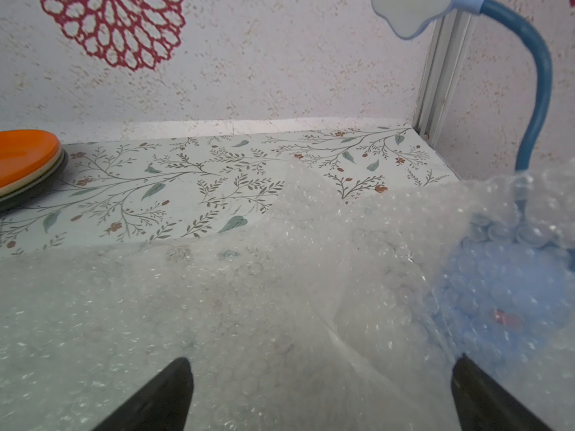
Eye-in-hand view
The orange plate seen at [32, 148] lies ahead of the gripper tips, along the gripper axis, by 0.25 m.
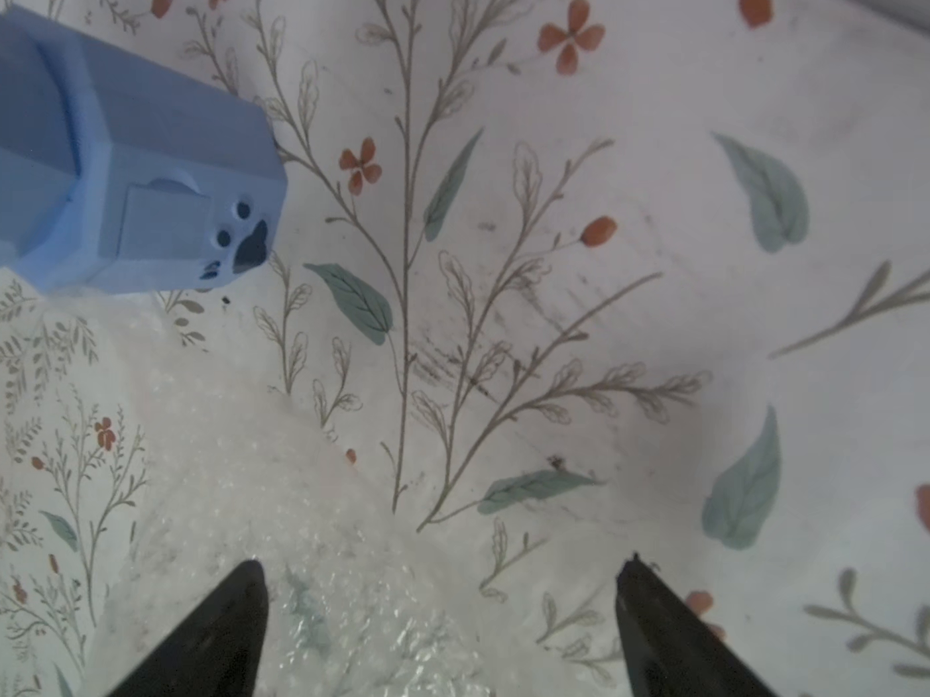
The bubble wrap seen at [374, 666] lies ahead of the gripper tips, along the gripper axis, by 0.03 m.
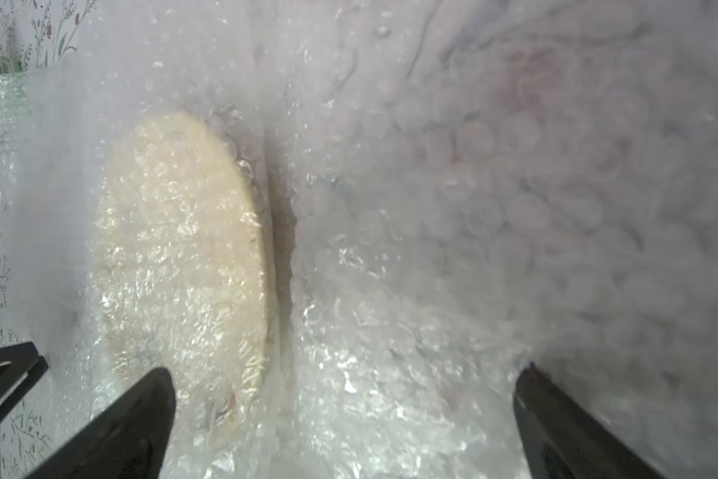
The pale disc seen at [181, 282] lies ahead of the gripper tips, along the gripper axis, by 0.08 m.
